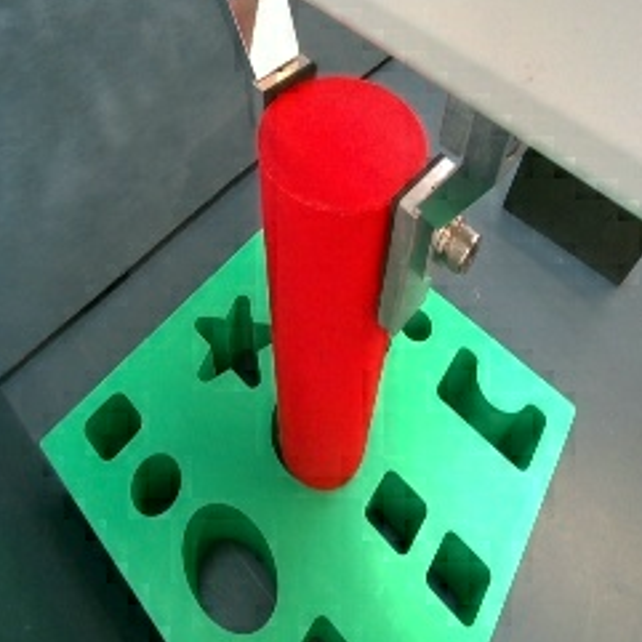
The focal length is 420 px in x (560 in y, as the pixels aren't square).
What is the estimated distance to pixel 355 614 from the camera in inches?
7.81

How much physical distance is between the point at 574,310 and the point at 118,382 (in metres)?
0.37

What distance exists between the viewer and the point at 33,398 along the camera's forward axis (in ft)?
0.95

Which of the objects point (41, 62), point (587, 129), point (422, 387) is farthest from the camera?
point (41, 62)

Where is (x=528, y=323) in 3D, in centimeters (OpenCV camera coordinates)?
(17.7, 0.2, 35.7)

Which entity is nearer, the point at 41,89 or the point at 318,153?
the point at 318,153

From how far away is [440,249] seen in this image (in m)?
0.10

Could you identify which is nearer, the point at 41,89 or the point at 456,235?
the point at 456,235

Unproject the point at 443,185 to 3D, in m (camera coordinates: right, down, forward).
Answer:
(0.030, -0.025, 0.102)

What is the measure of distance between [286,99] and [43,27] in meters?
0.28

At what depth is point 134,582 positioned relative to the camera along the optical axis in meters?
0.20

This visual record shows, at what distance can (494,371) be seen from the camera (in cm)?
27.0

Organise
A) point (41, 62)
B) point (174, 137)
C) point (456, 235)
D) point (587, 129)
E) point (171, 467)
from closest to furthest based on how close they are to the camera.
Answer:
point (587, 129), point (456, 235), point (171, 467), point (41, 62), point (174, 137)

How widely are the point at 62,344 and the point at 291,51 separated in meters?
0.27

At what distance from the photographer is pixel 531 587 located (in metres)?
0.26

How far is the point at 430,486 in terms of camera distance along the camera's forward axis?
231 mm

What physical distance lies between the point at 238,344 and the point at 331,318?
0.18 m

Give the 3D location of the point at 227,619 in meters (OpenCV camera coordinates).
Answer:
(-0.054, 0.130, 0.237)

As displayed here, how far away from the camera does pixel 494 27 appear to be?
0.227ft

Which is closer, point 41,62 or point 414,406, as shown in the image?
point 414,406

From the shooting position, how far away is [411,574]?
8.23 inches

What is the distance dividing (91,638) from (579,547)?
11.27 inches

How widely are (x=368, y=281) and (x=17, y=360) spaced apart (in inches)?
11.63
